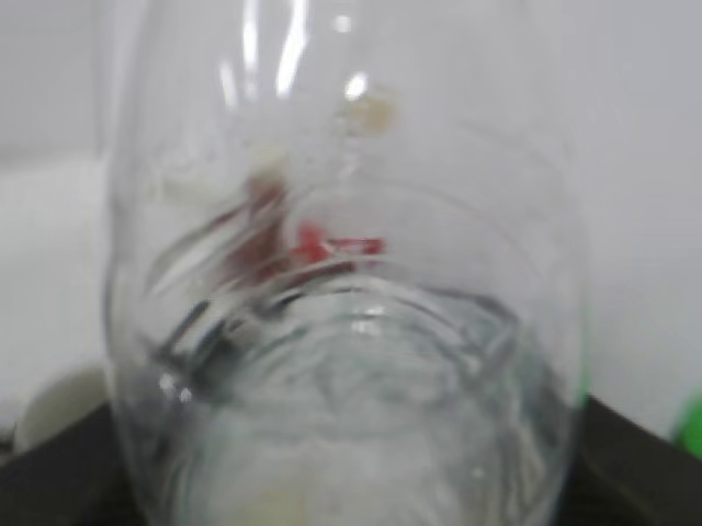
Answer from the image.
Measured in 3D, the distance from pixel <76, 483> to pixel <630, 269> is three hundred sixty-three millimetres.
A string stretched from pixel <610, 235> to pixel <603, 378> would measure one hundred nine millimetres.
Pixel <636, 357> has a depth from the camera of three hundred seventy-three millimetres.
Going straight from pixel <666, 121> to pixel <669, 72> covers twenty-seven millimetres.
Along the camera's viewing axis, pixel <610, 235> is three hundred fifty-five millimetres out.
The depth of pixel <666, 121> is three hundred seventeen millimetres.
Pixel <630, 269> has a depth from the camera of three hundred fifty-six millimetres.
